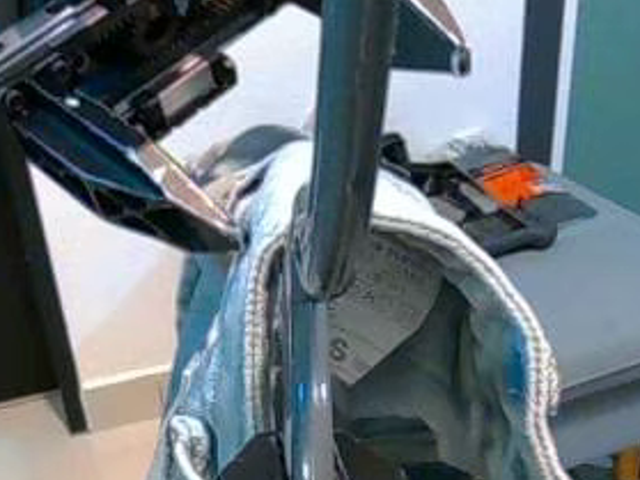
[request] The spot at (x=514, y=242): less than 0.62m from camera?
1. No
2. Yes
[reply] 1
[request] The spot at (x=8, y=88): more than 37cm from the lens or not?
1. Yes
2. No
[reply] 2
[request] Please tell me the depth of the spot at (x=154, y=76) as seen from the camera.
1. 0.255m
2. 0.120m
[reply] 1
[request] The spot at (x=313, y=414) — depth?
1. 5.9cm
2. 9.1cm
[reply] 2
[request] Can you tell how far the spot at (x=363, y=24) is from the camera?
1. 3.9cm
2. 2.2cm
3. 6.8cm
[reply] 3
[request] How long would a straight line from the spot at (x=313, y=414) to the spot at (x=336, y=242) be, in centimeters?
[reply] 1.8cm
